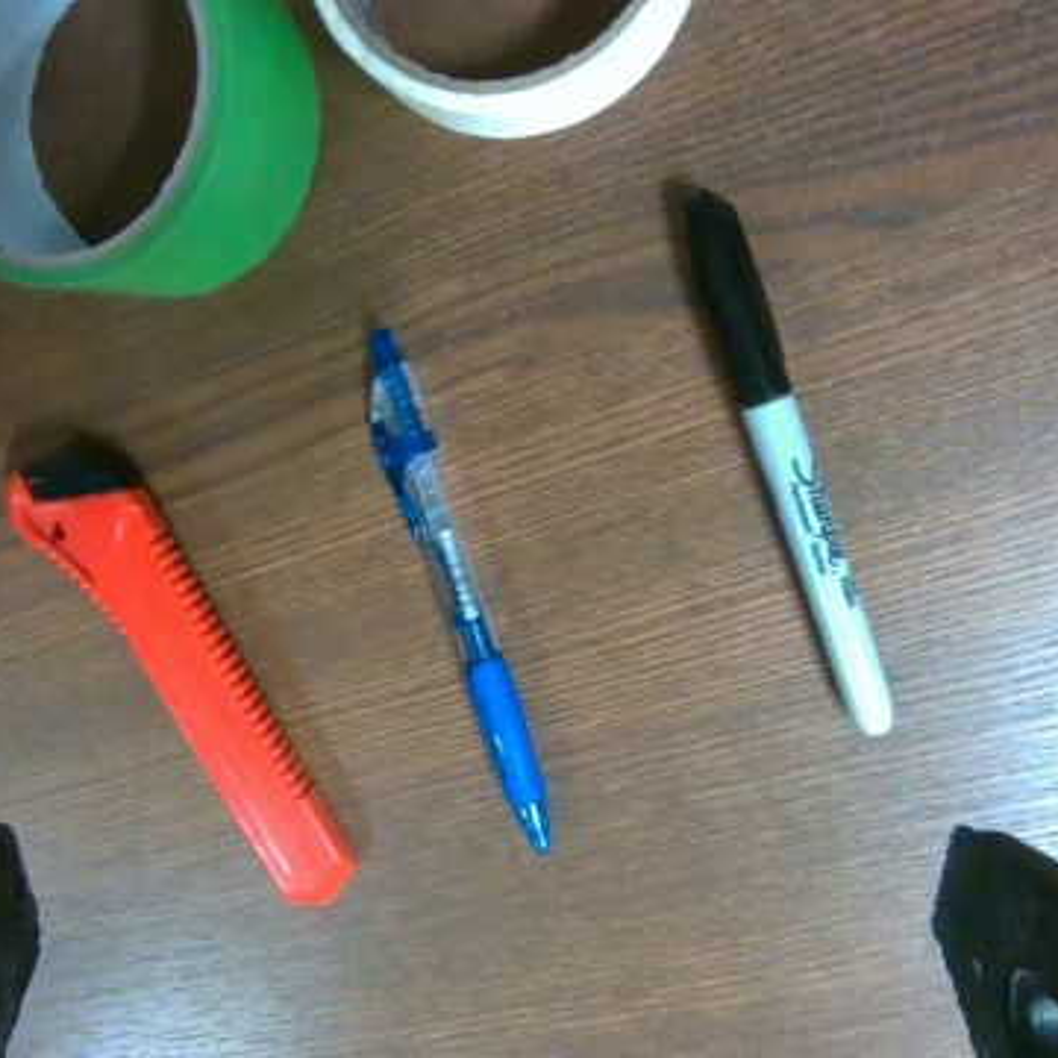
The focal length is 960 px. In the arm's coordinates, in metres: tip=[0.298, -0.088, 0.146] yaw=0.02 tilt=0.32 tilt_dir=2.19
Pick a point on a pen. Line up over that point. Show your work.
Pen: at (715, 233)
Going straight down, the gripper lands at: (609, 566)
Gap right in the image ≈ 0.023 m
Gap up in the image ≈ 0.082 m
Image right, in the arm's axes = (cos(yaw), sin(yaw)) = (cos(0.02), sin(0.02)) = (1.000, 0.020)
Image up, in the arm's axes = (-sin(yaw), cos(yaw)) = (-0.020, 1.000)
Move = gap right × image right + gap up × image up = 0.023 × (1.000, 0.020) + 0.082 × (-0.020, 1.000) = (0.021, 0.082) m
New position = tip + move = (0.298, -0.088) + (0.021, 0.082) = (0.319, -0.006) m
Length of the move = √(0.021² + 0.082²) = 0.085 m
Lined up already (within 0.02 m)? 0.085 ≥ 0.02, so no
